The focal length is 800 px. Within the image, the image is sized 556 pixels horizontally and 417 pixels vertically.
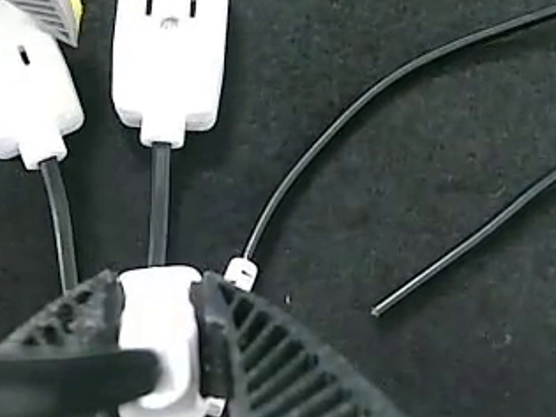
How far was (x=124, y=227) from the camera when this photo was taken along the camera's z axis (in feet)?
0.69

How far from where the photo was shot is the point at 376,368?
0.20 meters

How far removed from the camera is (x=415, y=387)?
20.2cm

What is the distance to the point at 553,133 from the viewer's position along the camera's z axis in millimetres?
224

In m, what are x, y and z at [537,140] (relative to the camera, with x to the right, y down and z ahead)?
(0.070, -0.019, 0.224)

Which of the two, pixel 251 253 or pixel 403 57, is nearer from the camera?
pixel 251 253

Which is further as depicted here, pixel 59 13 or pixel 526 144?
pixel 526 144

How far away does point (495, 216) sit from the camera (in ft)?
0.71

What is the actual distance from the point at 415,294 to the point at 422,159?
0.04 meters

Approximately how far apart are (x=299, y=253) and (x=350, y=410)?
11.2 centimetres

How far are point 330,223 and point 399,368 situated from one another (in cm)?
4.1

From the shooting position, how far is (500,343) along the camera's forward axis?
207mm

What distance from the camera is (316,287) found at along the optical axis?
20.9cm

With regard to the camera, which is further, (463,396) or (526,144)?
(526,144)

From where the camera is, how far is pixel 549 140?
0.22 m

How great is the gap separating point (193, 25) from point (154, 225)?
0.05 meters

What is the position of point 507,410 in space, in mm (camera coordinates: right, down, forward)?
(56, 49, 202)

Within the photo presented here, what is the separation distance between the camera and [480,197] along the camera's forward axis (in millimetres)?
218

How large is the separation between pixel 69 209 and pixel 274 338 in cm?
11.2

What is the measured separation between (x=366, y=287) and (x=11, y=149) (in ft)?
0.33

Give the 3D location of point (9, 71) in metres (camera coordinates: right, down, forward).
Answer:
(-0.070, -0.036, 0.204)
